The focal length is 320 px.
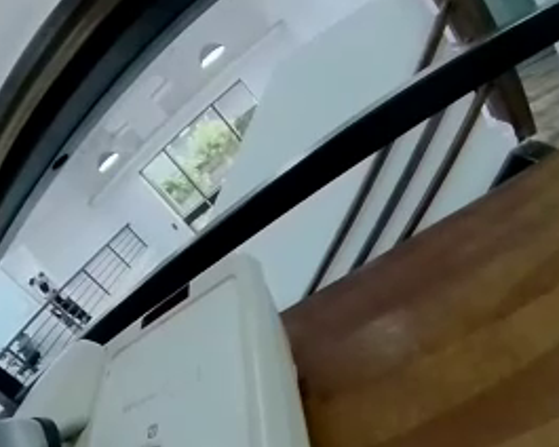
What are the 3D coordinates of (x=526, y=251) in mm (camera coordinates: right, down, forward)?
(145, 8, 171)

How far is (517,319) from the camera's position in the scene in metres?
0.14

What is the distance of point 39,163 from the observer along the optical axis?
0.915 feet

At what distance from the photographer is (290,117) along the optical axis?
184.6 cm

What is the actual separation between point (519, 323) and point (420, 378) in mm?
56

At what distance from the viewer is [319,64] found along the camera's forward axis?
1.91 m

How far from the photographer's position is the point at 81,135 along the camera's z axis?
29.4 centimetres

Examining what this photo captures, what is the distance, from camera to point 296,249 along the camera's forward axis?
1.91 metres

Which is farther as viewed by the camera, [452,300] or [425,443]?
[452,300]

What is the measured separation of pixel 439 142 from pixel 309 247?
101.4 centimetres

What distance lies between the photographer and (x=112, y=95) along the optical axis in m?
0.28

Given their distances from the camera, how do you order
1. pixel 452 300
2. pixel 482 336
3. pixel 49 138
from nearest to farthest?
pixel 482 336
pixel 452 300
pixel 49 138

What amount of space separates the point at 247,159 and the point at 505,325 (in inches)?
70.76

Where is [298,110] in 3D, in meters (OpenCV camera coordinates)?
(0.110, -0.627, 1.839)

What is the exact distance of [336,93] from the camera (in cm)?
179.8

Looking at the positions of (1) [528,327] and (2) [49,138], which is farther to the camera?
(2) [49,138]

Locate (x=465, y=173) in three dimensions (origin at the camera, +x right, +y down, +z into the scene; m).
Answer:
(1.096, -0.336, 1.880)

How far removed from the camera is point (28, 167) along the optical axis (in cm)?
27.6

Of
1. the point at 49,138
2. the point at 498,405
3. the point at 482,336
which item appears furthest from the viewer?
the point at 49,138

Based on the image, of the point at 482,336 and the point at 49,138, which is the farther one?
the point at 49,138

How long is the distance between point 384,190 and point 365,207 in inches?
5.63

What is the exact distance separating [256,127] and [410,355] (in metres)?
1.85
